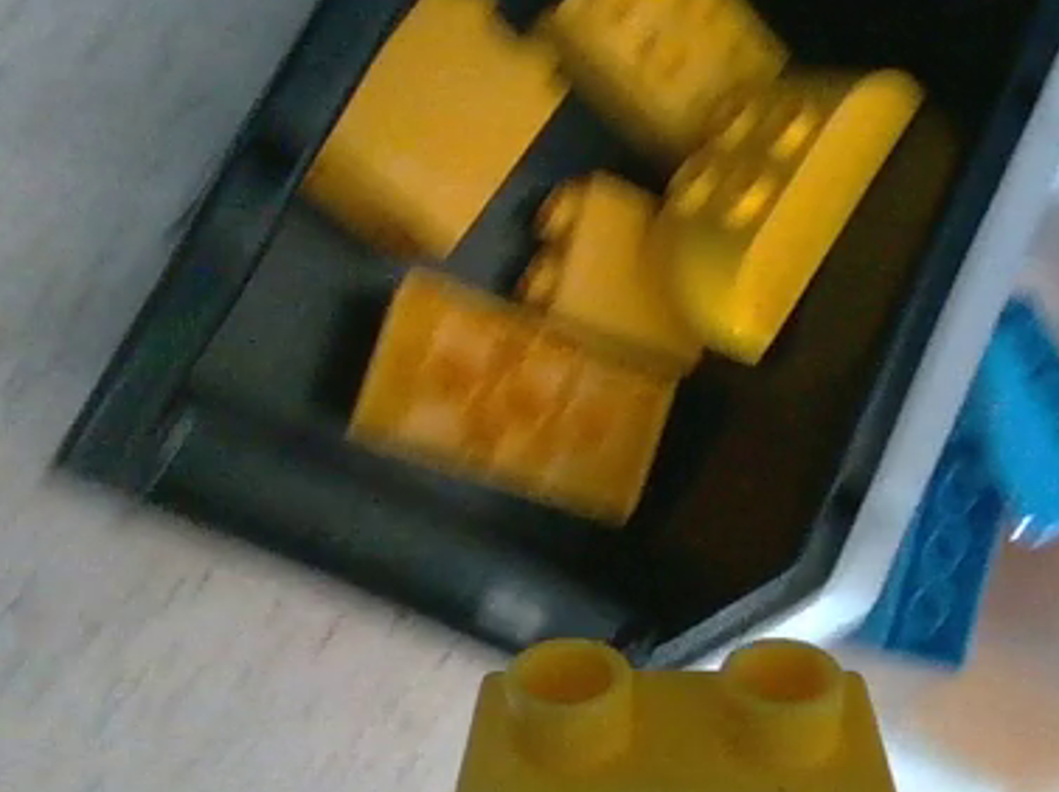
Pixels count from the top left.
If a vertical line swept across the image from left to right, which would it hit last: the yellow-orange lego at pixel 478,386 or the yellow brick at pixel 653,32?
the yellow brick
If y counts upward from the bottom of the image, does max(y of the yellow-orange lego at pixel 478,386, y of the yellow brick at pixel 653,32) equal the y of the yellow-orange lego at pixel 478,386?
no
Trimming a strip off just one side edge, which side, right or left, would you crop to cut out the yellow-orange lego at pixel 478,386 but keep the yellow brick at pixel 653,32?
left
